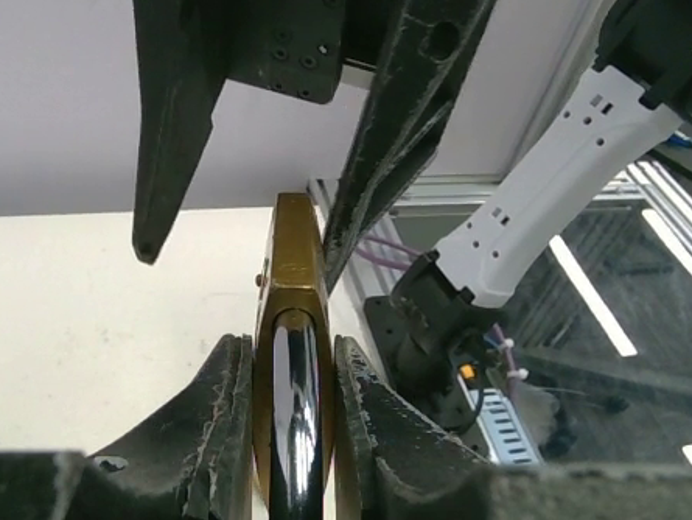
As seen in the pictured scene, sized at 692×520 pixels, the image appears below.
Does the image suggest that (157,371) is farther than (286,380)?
Yes

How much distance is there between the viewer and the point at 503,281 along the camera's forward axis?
0.495m

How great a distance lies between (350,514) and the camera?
0.088 meters

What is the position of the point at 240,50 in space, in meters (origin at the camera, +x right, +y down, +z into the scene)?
(-0.035, -0.070, 0.203)

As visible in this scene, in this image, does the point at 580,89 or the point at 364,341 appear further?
the point at 364,341

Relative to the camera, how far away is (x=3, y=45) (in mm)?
570

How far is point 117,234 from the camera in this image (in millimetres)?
670

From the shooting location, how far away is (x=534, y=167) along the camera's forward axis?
46.8cm

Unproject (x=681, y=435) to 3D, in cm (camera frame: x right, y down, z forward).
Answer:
(34.1, 17.9, 64.0)

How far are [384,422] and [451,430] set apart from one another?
512mm

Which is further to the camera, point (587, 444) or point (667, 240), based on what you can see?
point (667, 240)

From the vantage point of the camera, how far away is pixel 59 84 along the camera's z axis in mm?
613

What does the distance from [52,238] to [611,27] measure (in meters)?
0.563

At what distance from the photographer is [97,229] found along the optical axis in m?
0.669

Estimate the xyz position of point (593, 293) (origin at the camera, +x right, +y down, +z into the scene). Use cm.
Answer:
(29.9, 4.1, 76.4)

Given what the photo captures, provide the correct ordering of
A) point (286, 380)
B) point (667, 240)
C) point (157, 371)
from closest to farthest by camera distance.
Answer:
point (286, 380) → point (157, 371) → point (667, 240)

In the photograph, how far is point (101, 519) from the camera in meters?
0.040

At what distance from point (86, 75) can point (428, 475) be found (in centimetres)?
64.8

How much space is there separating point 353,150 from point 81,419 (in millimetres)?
450

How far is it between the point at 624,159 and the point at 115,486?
458 mm

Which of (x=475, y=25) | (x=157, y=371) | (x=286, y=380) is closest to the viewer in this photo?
(x=286, y=380)

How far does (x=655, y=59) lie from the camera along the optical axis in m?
0.410

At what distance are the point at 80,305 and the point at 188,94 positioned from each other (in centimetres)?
48.2
